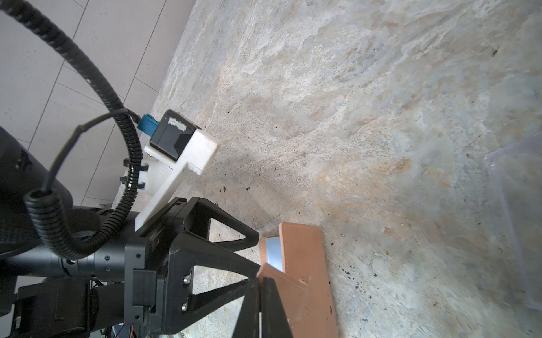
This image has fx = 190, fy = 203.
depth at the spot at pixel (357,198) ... 203 mm
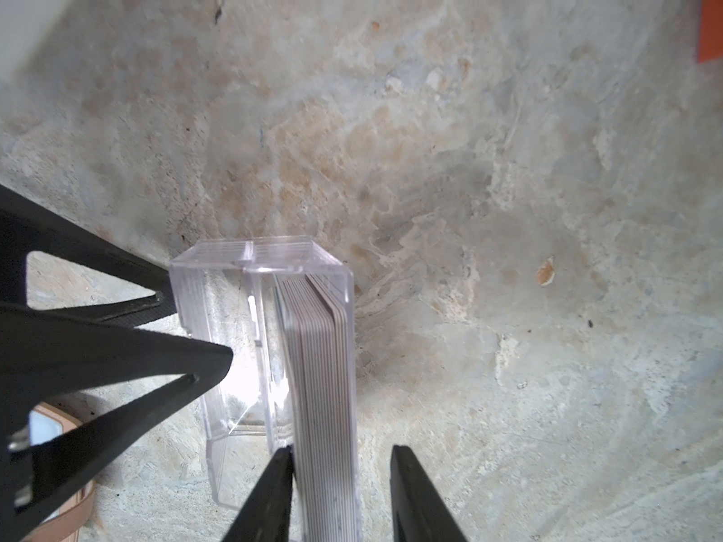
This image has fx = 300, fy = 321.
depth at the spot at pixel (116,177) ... 145 mm
